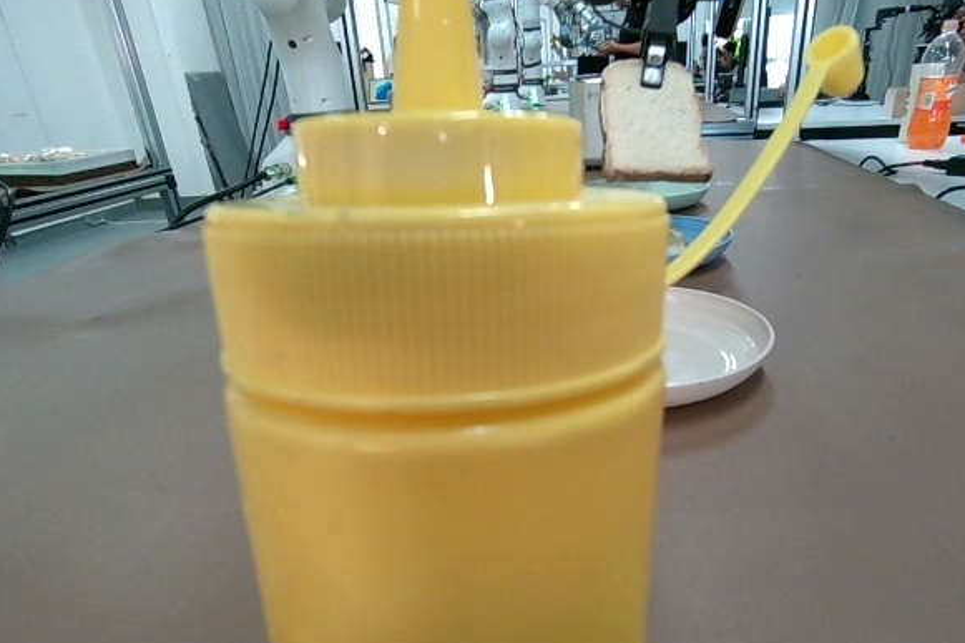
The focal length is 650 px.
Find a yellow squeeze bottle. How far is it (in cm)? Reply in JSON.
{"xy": [439, 318], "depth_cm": 6.7}
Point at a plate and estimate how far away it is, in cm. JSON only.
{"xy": [720, 339], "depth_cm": 47.0}
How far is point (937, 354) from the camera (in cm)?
44.6
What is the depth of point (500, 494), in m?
0.073
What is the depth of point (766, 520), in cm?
29.6
